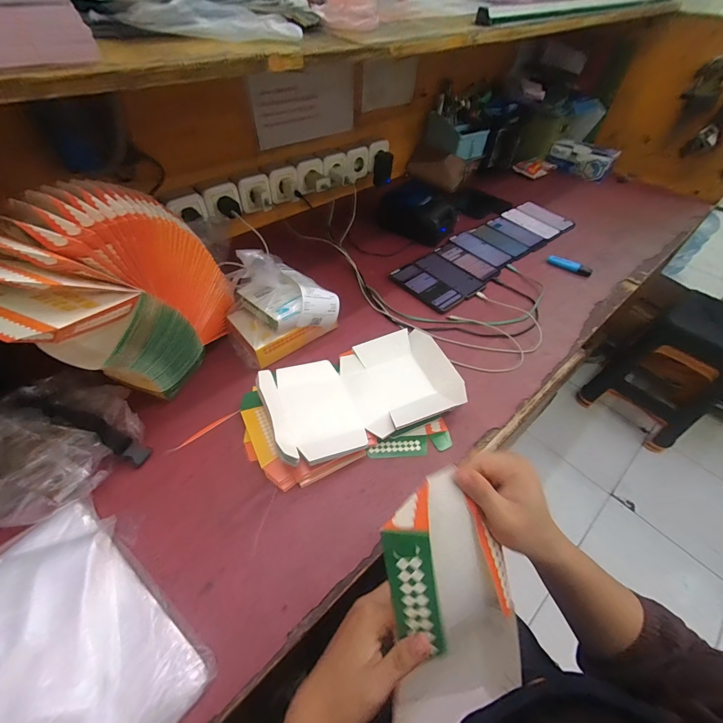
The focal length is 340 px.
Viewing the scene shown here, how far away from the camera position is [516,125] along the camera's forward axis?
3.791 ft

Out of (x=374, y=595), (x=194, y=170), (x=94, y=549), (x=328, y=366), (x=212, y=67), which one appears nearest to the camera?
(x=374, y=595)

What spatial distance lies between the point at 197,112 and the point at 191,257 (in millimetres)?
430

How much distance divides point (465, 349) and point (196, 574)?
0.56 m

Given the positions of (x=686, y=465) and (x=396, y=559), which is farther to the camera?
(x=686, y=465)

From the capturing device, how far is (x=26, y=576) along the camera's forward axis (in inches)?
15.21

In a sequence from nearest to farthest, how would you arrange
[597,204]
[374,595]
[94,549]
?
1. [374,595]
2. [94,549]
3. [597,204]

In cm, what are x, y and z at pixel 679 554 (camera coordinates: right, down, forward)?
(115.1, 69.9, 122.4)

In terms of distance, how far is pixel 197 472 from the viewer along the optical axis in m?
0.51

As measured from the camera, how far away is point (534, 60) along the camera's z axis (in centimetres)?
126.4

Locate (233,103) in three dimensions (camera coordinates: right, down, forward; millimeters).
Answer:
(-282, -568, 744)

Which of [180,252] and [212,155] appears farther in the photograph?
[212,155]

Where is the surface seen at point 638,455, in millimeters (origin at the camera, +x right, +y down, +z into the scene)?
(1231, 420, 1506)

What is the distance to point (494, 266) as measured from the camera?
847 millimetres

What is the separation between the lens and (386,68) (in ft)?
2.96

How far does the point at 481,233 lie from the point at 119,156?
850 millimetres

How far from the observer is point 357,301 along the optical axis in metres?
0.76

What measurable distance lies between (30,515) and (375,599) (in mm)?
466

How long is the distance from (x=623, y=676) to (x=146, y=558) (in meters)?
0.51

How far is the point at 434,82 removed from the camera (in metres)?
1.04

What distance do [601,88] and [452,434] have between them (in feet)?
4.44

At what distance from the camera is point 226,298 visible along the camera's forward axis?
608 millimetres

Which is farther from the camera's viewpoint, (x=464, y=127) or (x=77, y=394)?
(x=464, y=127)
